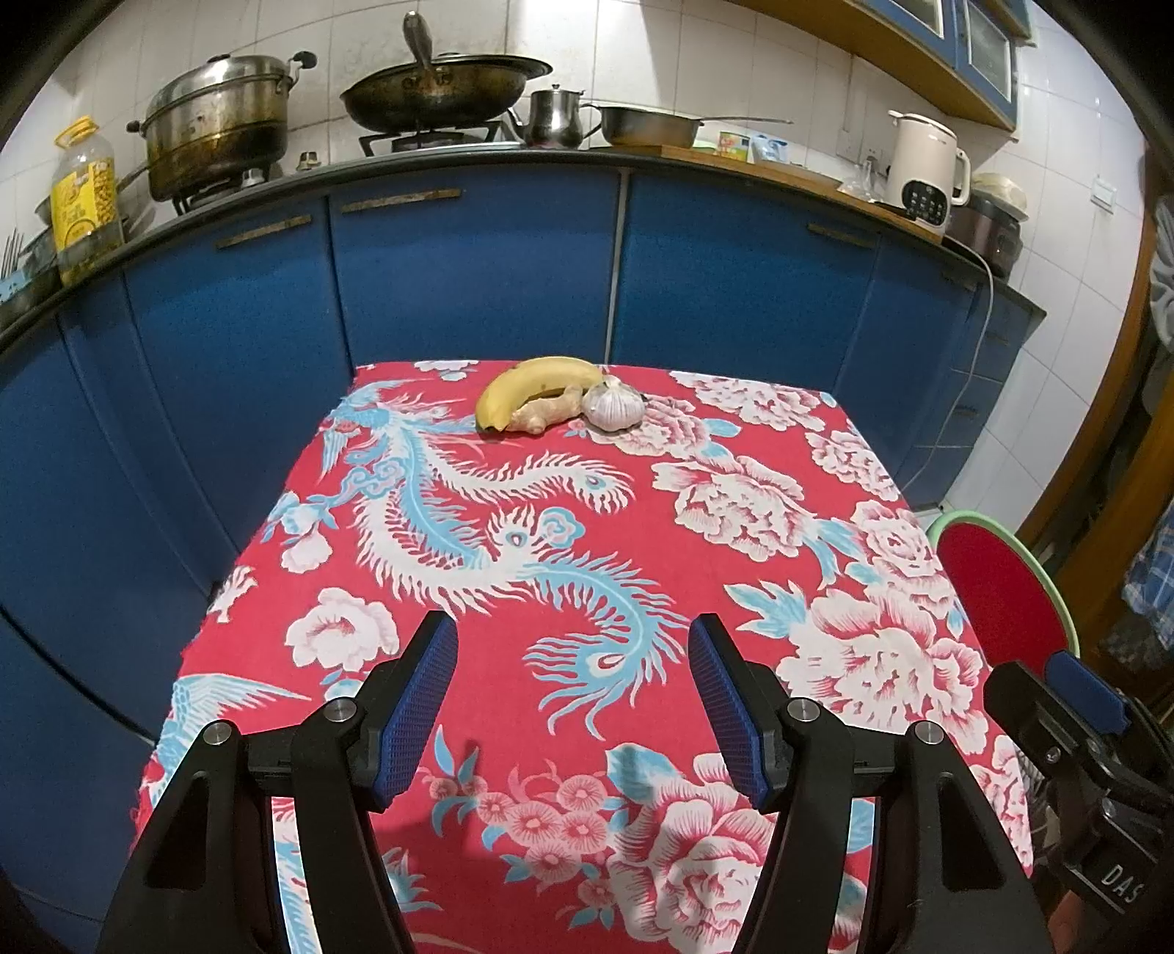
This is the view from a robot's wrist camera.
Dragging both straight at the camera, does the yellow banana reach it before the kettle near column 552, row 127?
yes

Towing the kettle and the garlic bulb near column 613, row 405 away from the lens together, is the garlic bulb the trailing one?
yes

